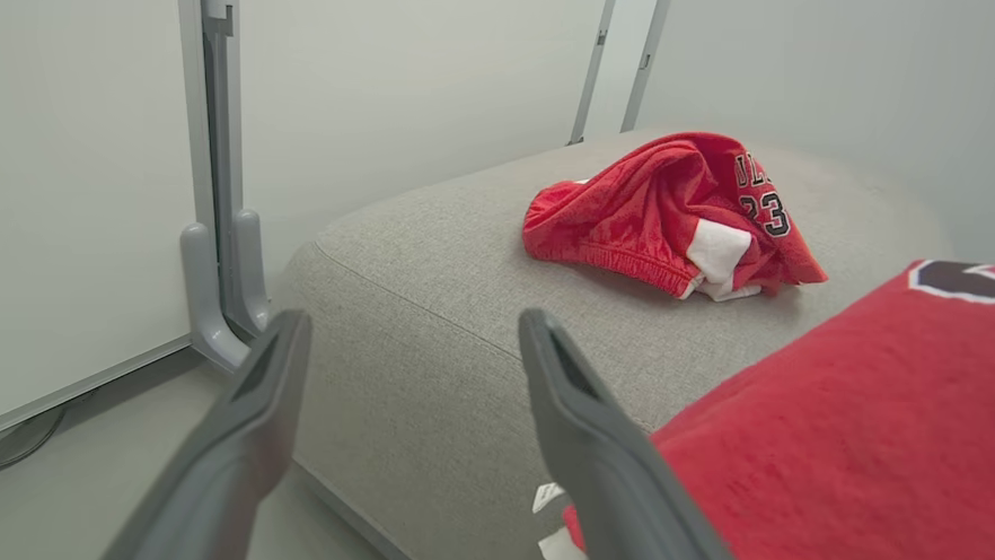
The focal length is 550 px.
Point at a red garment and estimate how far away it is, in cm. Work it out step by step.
Location: (619, 221)
Edges: (525, 223), (785, 210)
Size in pixels = √((785 − 525)² + (223 − 210)²) = 260 px
Actual size ≈ 18.1 cm
Distance from the camera = focal length × actual size / size in pixels = 550 × 18.1 / 260 = 38.3 cm
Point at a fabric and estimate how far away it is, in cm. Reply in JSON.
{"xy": [414, 281], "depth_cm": 44.4}
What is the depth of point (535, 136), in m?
1.355
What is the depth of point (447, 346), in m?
0.404
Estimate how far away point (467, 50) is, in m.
1.014
